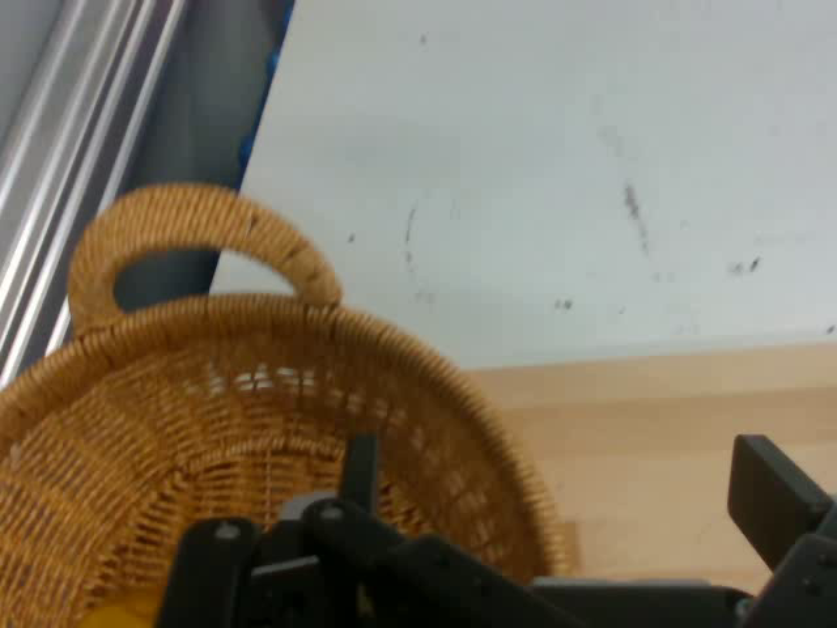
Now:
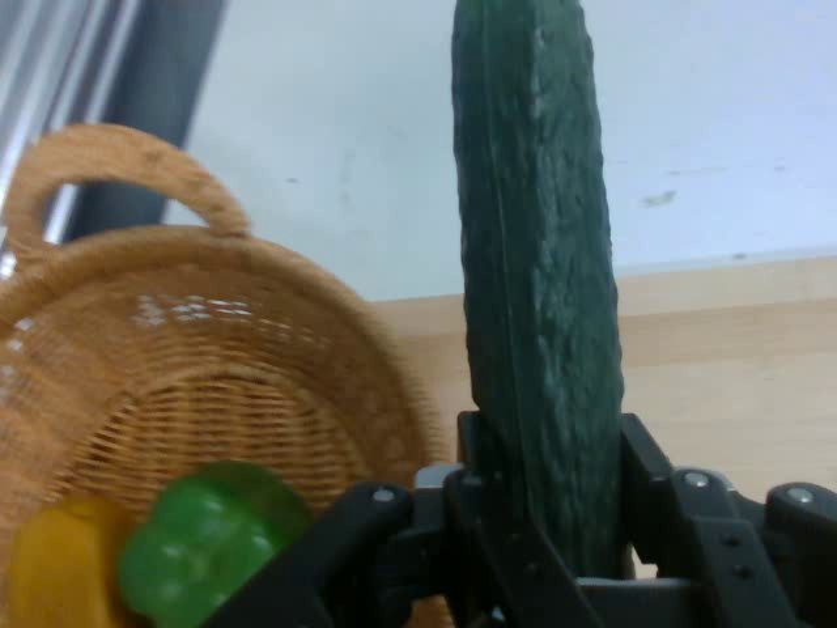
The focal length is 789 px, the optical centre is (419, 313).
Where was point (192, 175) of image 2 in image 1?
[289, 241]
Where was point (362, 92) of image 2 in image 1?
[420, 153]
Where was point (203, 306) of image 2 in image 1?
[269, 375]
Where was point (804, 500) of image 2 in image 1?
out of view
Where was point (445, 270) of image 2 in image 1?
[515, 340]
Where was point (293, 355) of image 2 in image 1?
[364, 429]
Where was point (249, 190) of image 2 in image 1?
hidden
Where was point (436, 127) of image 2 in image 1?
[498, 192]
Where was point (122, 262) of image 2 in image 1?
[191, 329]
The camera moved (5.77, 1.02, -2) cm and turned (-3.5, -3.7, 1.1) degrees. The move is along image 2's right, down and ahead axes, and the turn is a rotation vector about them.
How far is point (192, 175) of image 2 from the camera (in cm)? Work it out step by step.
Same point in image 1: (289, 241)
Lens distortion: small
Without the rotation = (289, 241) rotated by (3.5, 3.7, -1.1) degrees = (338, 195)
Parallax in x = 338 - 192 = 146 px
Pixels from centre = 338 - 419 = -81 px
Depth = (focal length * move right - pixels from centre * move ahead) / parallax = (789 * 5.77 - (-81) * (-2)) / 146 = (4552.53 - 162) / 146 = 4390.53 / 146 = 30.1 cm
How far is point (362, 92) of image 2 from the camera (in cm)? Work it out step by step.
Same point in image 1: (420, 153)
Lens distortion: small
Without the rotation = (420, 153) rotated by (3.5, 3.7, -1.1) degrees = (468, 101)
Parallax in x = 468 - 362 = 106 px
Pixels from centre = 468 - 419 = 49 px
Depth = (focal length * move right - pixels from centre * move ahead) / parallax = (789 * 5.77 - 49 * (-2)) / 106 = (4552.53 - (-98)) / 106 = 4650.53 / 106 = 43.9 cm
